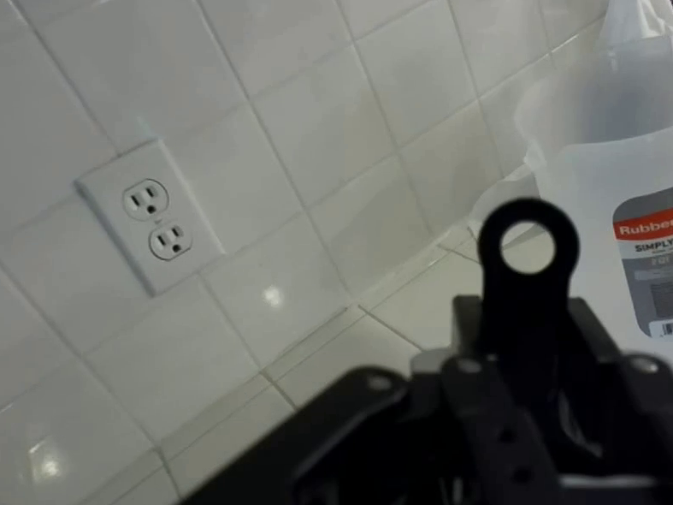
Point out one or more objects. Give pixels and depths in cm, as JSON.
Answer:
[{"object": "translucent Rubbermaid pitcher", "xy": [656, 179], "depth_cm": 28.8}, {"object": "handle", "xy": [528, 295], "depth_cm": 15.1}]

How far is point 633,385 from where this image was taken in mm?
114

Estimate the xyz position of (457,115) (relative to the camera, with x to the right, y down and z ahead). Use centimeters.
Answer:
(12.7, -14.4, 64.9)

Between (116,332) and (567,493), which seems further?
(116,332)

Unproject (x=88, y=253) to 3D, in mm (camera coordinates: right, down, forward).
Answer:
(-190, 1, 512)

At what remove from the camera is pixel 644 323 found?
345mm

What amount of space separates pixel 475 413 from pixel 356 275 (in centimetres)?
54.1

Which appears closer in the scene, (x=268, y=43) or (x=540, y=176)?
(x=540, y=176)

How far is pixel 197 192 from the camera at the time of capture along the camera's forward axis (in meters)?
0.539

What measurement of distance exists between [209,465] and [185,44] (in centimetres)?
34.1

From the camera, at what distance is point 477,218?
68.1cm

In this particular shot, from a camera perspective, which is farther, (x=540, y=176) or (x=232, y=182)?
(x=232, y=182)

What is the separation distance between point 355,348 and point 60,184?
0.278 metres

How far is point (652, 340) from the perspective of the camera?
0.350m

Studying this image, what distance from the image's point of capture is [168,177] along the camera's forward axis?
0.522 metres

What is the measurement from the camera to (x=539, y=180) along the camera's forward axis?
32.5 cm

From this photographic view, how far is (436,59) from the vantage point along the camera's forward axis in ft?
2.023

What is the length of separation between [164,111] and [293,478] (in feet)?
1.495
